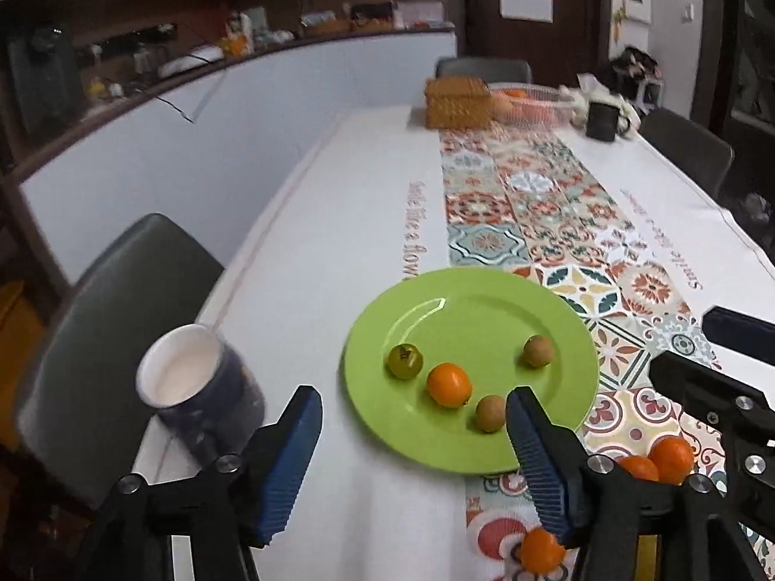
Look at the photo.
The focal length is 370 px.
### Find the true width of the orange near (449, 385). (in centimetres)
3.2 cm.

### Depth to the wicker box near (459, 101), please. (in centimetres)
76.4 cm.

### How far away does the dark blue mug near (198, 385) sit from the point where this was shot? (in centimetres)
21.8 cm.

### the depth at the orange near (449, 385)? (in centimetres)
27.1 cm.

